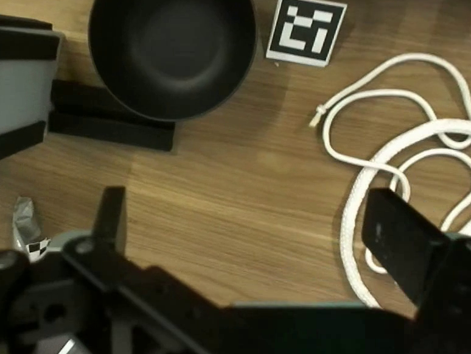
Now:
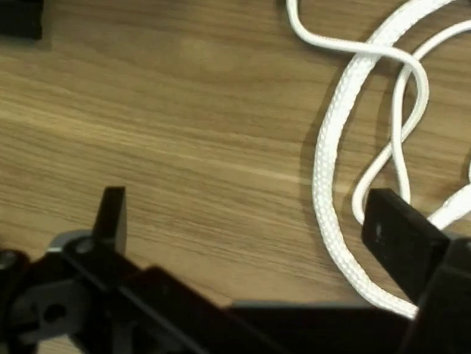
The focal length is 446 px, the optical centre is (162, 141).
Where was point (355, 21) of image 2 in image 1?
[364, 145]
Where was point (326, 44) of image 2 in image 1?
[346, 160]
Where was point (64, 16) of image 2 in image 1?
[187, 136]
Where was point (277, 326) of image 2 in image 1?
on the gripper
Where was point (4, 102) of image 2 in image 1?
[145, 184]
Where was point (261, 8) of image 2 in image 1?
[307, 136]
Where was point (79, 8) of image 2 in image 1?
[196, 132]
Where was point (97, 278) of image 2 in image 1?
on the gripper
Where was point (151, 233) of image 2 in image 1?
[235, 269]
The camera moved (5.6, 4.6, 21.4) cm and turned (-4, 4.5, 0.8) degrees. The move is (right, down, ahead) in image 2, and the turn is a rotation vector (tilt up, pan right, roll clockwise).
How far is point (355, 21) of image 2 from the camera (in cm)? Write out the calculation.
Match in image 1: (364, 145)
Lens distortion: small
With the camera's turn undone = (364, 145) rotated by (4, -4.5, -0.8) degrees = (323, 112)
Shift in y = 112 - 21 = 91 px
Pixels from centre = 112 - 141 = -29 px
Depth = (focal length * move down - pixels from centre * move ahead) / shift = (446 * 4.6 - (-29) * 21.4) / 91 = (2051.6 - (-620.6)) / 91 = 2672.2 / 91 = 29.4 cm
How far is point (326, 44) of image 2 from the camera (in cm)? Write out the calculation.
Match in image 1: (346, 160)
Lens distortion: small
With the camera's turn undone = (346, 160) rotated by (4, -4.5, -0.8) degrees = (306, 126)
Shift in y = 126 - 44 = 82 px
Pixels from centre = 126 - 141 = -15 px
Depth = (focal length * move down - pixels from centre * move ahead) / shift = (446 * 4.6 - (-15) * 21.4) / 82 = (2051.6 - (-321)) / 82 = 2372.6 / 82 = 28.9 cm
